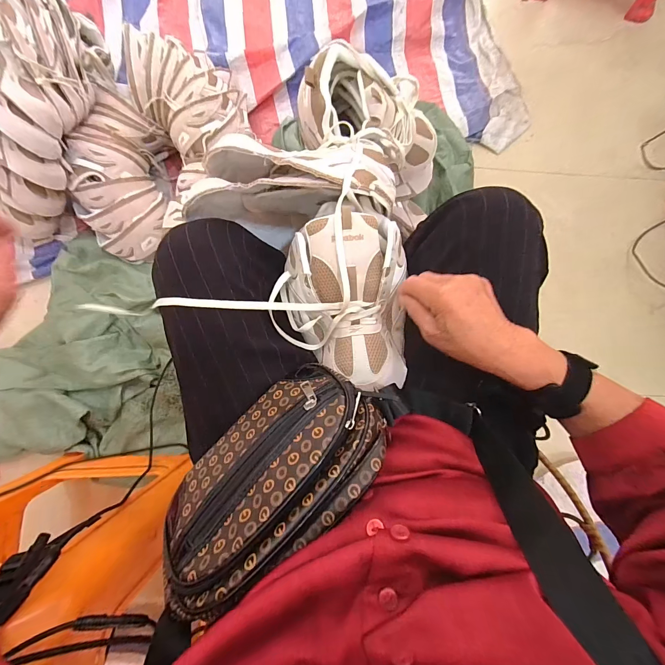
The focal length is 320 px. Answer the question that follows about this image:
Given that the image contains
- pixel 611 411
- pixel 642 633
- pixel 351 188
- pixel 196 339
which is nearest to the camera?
pixel 642 633

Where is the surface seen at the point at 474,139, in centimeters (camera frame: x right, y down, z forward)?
(40.2, -54.5, 90.2)

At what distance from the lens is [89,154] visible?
2.087 ft

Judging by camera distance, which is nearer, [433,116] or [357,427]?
[357,427]

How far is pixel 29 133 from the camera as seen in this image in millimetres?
543

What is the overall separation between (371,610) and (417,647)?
3.3 cm

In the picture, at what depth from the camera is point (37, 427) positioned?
0.69 m

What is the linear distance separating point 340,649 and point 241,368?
24.9 centimetres

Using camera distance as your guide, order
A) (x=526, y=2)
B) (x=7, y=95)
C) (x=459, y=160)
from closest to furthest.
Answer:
1. (x=7, y=95)
2. (x=459, y=160)
3. (x=526, y=2)

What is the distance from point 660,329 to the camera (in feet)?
2.75

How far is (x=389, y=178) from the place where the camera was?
0.43 m

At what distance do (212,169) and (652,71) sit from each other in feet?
4.62

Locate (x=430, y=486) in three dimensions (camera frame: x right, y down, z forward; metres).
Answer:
(0.086, 0.135, 0.282)

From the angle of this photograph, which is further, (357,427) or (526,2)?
(526,2)

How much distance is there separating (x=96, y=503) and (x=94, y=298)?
47.1 centimetres

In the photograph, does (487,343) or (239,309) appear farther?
(239,309)

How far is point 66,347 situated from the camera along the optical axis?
2.354 ft

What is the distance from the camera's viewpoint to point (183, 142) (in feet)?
2.28

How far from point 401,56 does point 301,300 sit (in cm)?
95.3

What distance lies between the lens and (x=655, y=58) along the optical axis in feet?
3.17

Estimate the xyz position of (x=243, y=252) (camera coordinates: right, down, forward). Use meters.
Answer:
(-0.105, -0.095, 0.377)

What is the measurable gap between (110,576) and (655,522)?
517mm

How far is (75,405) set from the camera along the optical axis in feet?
2.33
